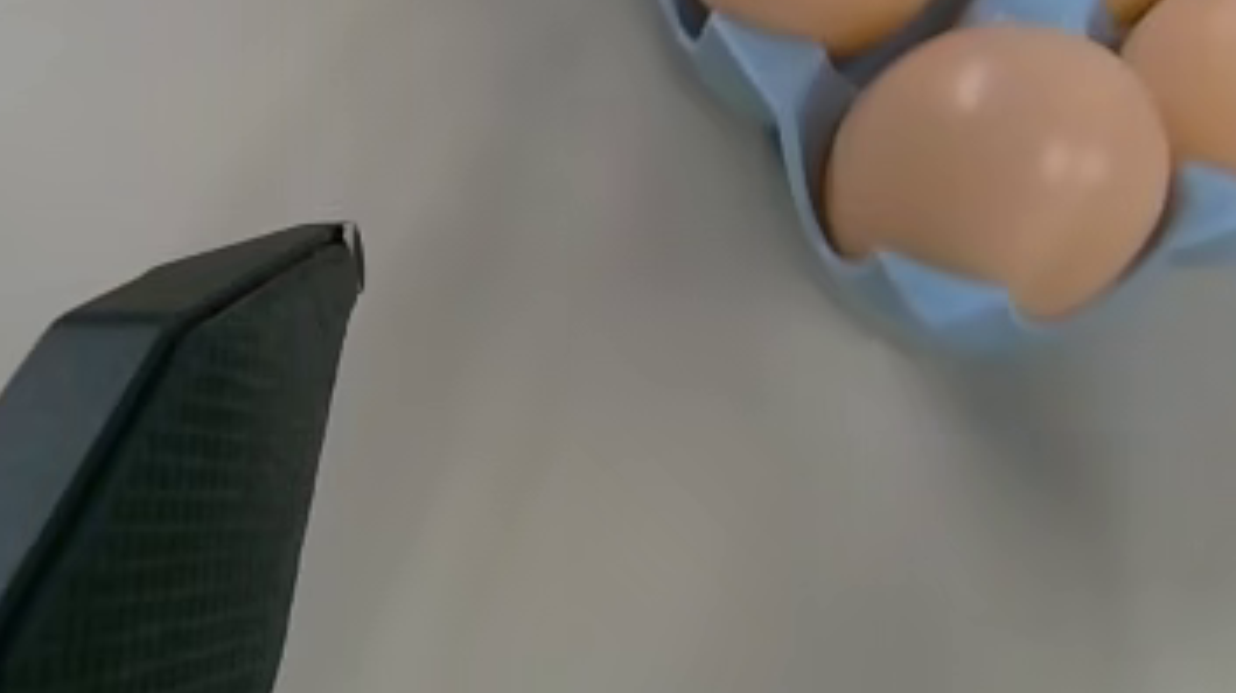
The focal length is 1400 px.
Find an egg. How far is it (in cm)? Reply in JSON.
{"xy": [1006, 155], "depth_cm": 17.6}
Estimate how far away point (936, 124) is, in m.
0.181
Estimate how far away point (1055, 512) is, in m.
0.179
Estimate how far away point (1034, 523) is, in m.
0.177
